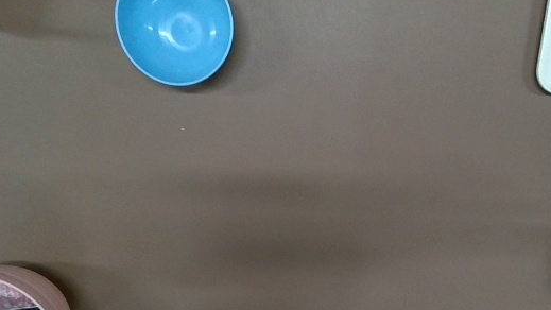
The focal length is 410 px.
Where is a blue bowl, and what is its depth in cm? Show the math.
Location: (172, 10)
Opposite edges: (116, 22), (233, 22)
Size in the image = 233 - 116 = 117 px
Physical size ≈ 13.3 cm
Depth = focal length * physical size / size in the image = 410 * 13.3 / 117 = 46.6 cm
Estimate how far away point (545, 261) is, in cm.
62.4
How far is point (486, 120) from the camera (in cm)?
55.7
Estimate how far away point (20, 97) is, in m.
0.539
